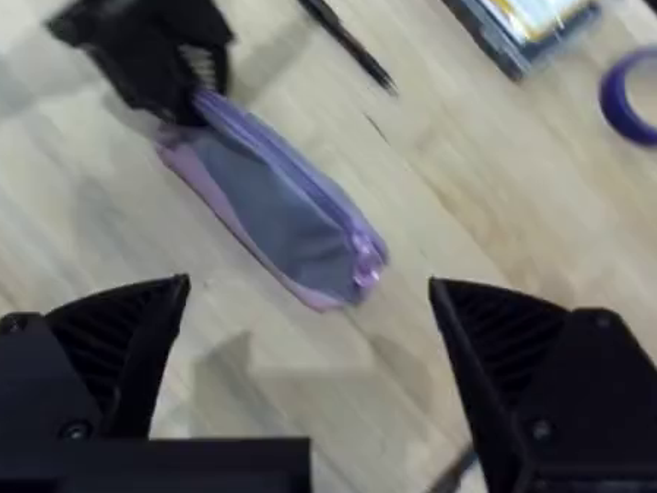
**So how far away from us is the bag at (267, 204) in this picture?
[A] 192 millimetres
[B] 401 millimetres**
[B]

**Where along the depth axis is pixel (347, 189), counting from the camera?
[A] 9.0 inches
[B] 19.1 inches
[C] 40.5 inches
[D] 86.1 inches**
[B]

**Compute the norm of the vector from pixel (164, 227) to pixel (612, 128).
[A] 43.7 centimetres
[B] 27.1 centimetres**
[A]

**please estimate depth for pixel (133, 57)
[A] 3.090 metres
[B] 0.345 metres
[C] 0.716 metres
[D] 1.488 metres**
[B]

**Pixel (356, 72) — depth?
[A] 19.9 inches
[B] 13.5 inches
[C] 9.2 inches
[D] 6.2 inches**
[A]

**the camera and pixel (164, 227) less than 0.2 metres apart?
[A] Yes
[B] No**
[B]

